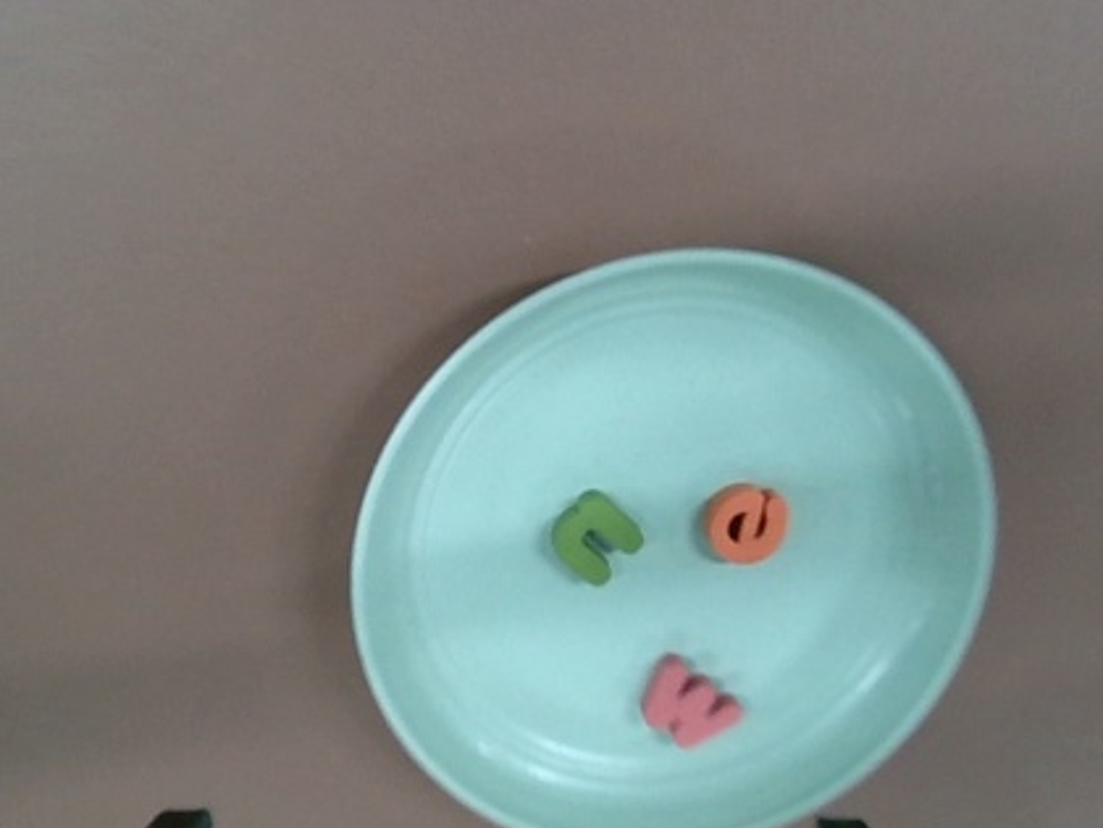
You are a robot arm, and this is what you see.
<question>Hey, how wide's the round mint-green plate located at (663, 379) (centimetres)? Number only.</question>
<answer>19.8</answer>
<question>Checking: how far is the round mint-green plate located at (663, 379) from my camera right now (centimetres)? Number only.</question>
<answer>30.9</answer>
